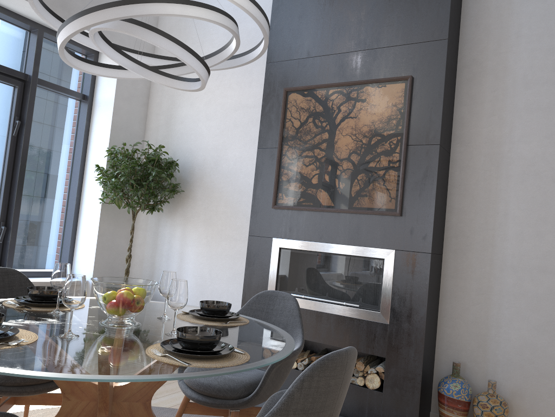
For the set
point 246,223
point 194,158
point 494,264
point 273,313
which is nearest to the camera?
point 273,313

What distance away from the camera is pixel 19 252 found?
462cm

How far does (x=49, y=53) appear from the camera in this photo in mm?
4782

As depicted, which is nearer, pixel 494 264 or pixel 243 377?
pixel 243 377

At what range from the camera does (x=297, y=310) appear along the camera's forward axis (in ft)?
8.77

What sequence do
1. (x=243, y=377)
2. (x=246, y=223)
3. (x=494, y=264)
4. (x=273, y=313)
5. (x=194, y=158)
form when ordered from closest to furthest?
(x=243, y=377)
(x=273, y=313)
(x=494, y=264)
(x=246, y=223)
(x=194, y=158)

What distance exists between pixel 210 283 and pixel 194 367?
3.10 m

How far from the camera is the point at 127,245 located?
5.14m

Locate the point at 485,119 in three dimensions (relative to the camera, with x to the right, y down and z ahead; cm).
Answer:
(148, -63, 341)

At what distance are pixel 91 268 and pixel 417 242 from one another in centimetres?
324

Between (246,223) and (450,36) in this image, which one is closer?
(450,36)

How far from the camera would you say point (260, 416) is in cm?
185

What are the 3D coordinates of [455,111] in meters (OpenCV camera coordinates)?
(1.30, -0.71, 3.53)

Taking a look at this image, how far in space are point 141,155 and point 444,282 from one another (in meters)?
3.04

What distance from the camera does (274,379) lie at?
2.35 m

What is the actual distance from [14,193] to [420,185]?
11.8 ft

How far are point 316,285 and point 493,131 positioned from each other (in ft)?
5.50

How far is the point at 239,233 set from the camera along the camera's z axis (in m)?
4.45

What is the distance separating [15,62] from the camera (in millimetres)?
4505

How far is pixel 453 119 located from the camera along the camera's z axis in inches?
139

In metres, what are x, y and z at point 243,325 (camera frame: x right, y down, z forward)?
(-0.16, 0.55, 2.28)

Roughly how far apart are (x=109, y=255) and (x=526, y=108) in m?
3.98

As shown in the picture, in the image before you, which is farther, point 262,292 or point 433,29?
point 433,29
